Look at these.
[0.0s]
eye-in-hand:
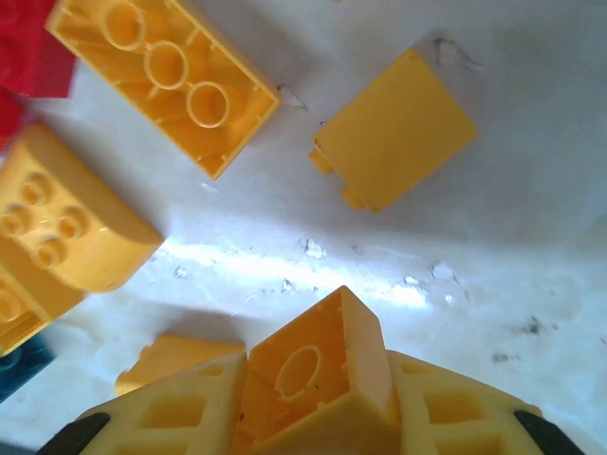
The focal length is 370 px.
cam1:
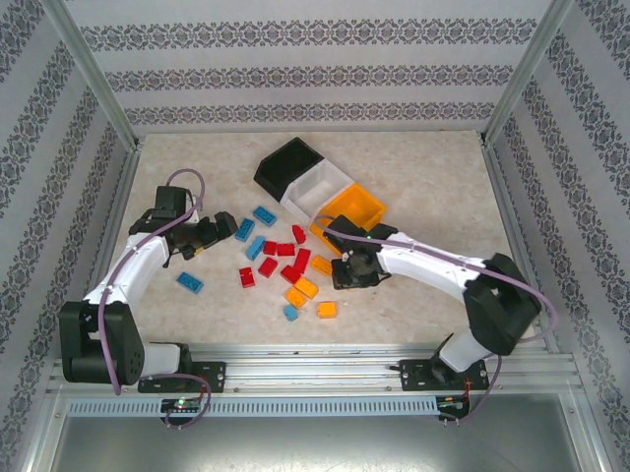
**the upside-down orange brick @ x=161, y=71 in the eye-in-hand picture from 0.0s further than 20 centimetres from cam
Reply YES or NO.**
NO

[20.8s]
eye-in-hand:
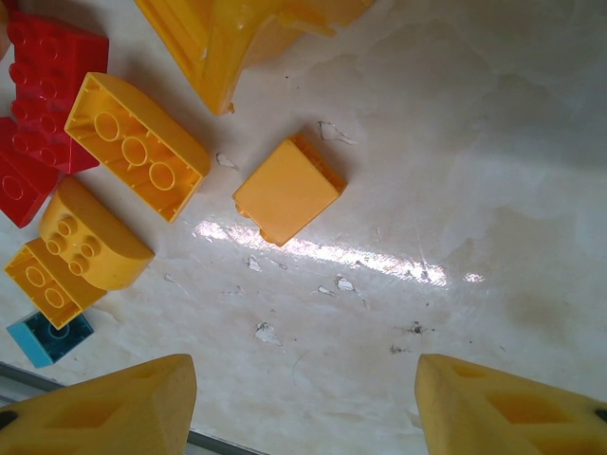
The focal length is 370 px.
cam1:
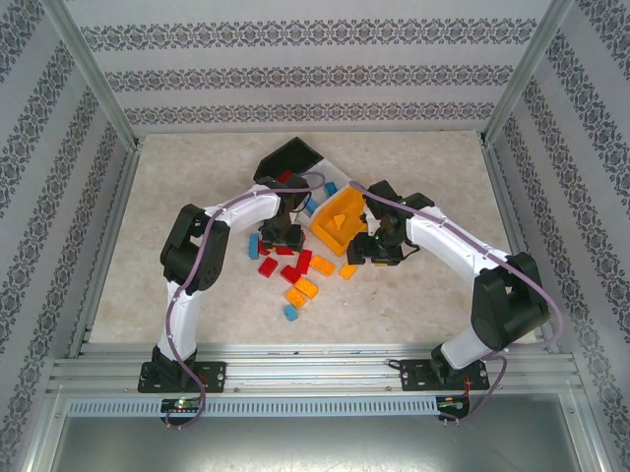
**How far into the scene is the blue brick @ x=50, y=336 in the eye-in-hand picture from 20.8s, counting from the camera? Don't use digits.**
Twenty-three centimetres

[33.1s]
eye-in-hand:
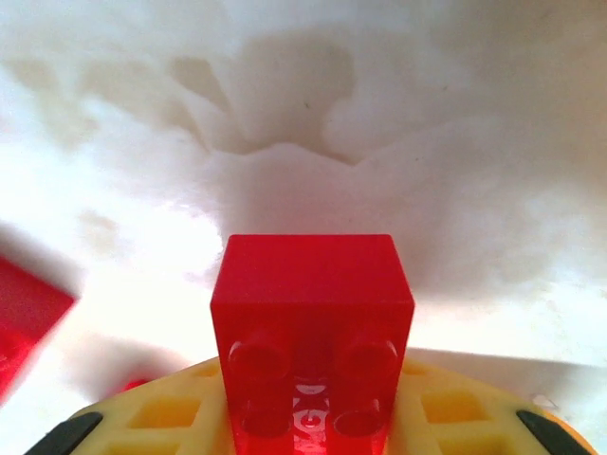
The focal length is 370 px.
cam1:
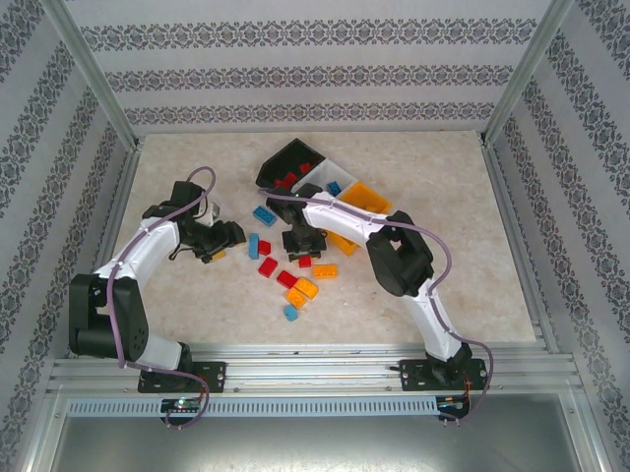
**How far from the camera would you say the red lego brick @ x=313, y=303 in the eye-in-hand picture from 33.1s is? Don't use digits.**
Six centimetres

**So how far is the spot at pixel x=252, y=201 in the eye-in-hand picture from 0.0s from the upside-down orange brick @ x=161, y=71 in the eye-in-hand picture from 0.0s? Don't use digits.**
Five centimetres

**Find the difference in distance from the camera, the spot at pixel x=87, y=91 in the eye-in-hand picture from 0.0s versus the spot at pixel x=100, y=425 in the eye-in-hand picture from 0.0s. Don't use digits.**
Seven centimetres

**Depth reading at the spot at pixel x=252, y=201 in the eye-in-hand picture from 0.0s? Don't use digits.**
Fourteen centimetres

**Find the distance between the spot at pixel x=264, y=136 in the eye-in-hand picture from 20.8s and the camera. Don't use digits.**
Sixteen centimetres

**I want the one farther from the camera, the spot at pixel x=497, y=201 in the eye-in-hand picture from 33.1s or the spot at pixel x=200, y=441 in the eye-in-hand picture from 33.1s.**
The spot at pixel x=497, y=201 in the eye-in-hand picture from 33.1s

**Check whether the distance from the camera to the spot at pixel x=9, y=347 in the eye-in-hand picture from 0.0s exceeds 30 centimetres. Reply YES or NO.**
NO

